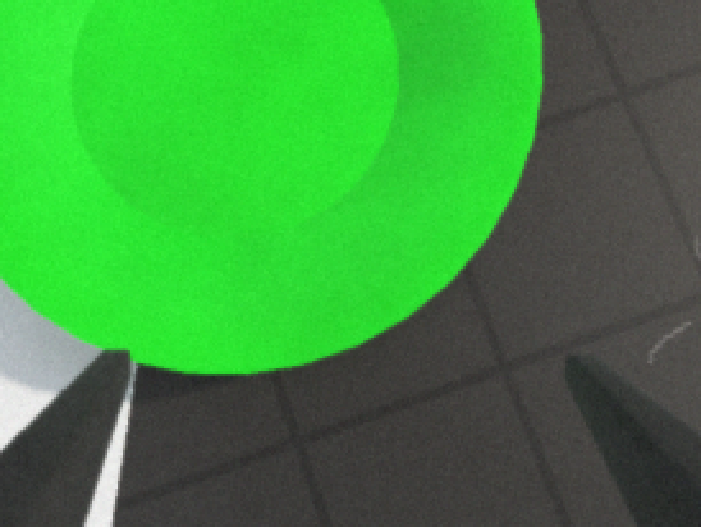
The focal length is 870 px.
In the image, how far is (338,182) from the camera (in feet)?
0.785

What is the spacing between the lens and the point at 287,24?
0.800ft

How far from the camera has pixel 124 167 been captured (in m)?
0.239

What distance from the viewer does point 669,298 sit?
24.2cm

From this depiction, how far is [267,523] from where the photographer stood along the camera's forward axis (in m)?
0.235

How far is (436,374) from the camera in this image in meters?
0.239

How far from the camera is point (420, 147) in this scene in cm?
23.5

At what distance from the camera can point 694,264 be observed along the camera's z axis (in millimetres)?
243

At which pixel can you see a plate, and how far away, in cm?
(234, 75), 24.2 cm
